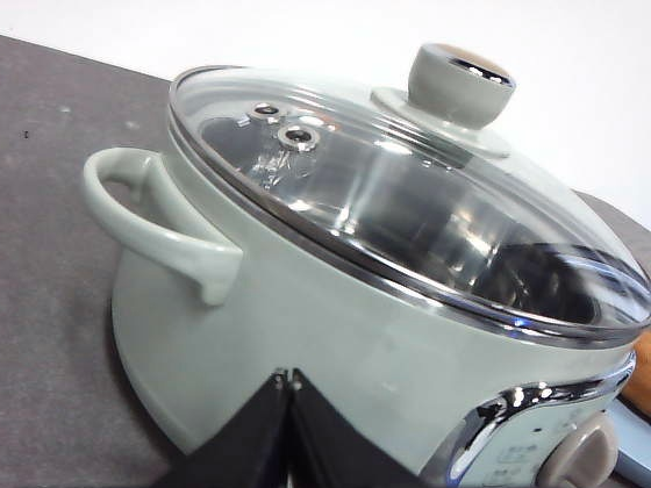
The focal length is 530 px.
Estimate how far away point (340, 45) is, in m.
0.768
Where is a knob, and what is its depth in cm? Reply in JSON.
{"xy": [458, 86], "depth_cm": 22.4}
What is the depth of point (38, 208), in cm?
37.0
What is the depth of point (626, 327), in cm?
20.7
